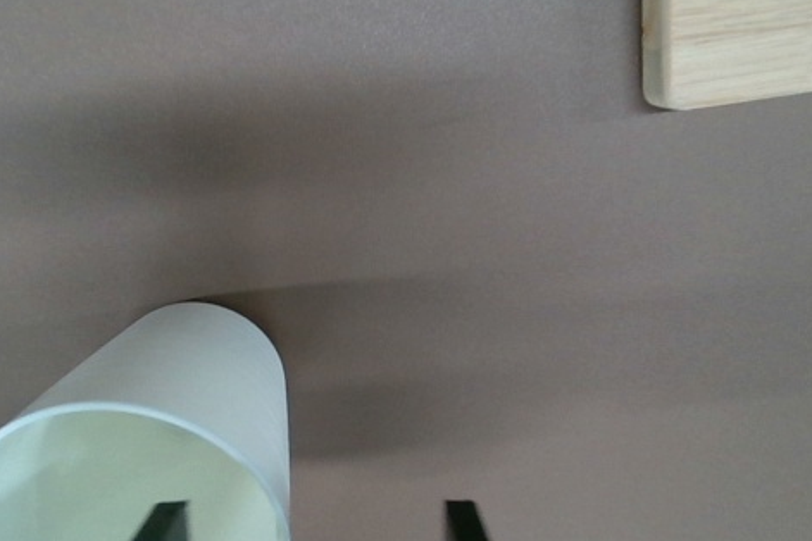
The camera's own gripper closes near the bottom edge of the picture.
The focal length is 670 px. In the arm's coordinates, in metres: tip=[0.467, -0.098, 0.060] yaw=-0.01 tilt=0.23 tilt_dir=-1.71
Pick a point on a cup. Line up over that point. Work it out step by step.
Cup: at (173, 412)
Where the gripper would land: (326, 401)
Gap right in the picture ≈ -0.026 m
Gap up in the picture ≈ 0.041 m
Picture right, in the arm's axes = (cos(yaw), sin(yaw)) = (cos(-0.01), sin(-0.01)) = (1.000, -0.010)
Picture up, in the arm's axes = (-sin(yaw), cos(yaw)) = (0.010, 1.000)
Move = gap right * picture right + gap up * picture up = -0.026 * (1.000, -0.010) + 0.041 * (0.010, 1.000) = (-0.026, 0.041) m
New position = tip + move = (0.467, -0.098) + (-0.026, 0.041) = (0.441, -0.057) m
Distance to move = sqrt((-0.026)^2 + 0.041^2) = 0.049 m
Lined up before the move (within 0.02 m)? 0.049 >= 0.02, so no
